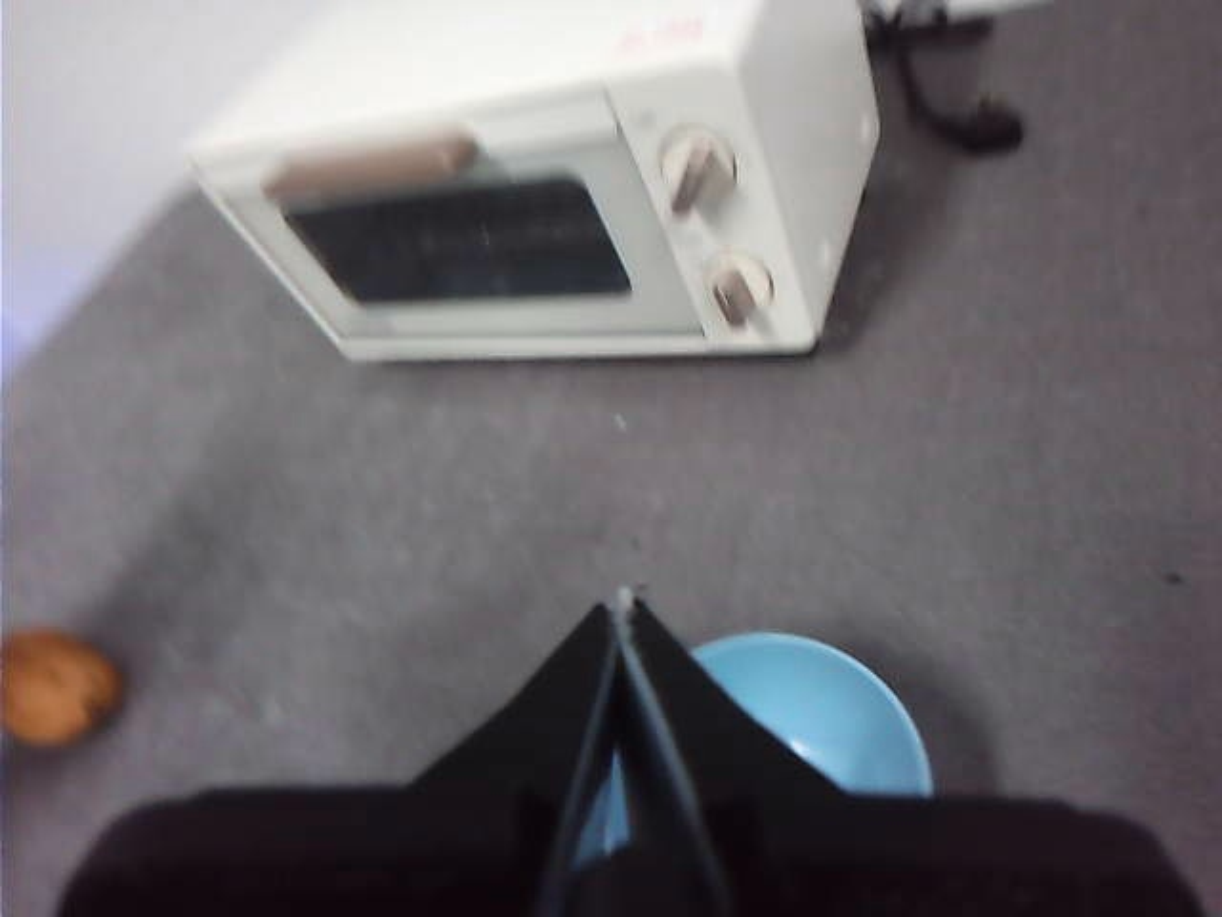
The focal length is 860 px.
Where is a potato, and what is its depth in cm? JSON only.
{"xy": [52, 686], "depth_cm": 49.9}
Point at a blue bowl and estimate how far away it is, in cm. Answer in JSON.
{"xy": [823, 717], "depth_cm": 35.7}
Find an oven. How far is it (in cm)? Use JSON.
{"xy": [556, 170], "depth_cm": 43.8}
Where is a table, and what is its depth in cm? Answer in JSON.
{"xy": [1032, 438], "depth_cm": 42.6}
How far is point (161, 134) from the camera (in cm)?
102.5
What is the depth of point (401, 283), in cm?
56.9
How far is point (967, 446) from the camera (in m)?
0.437
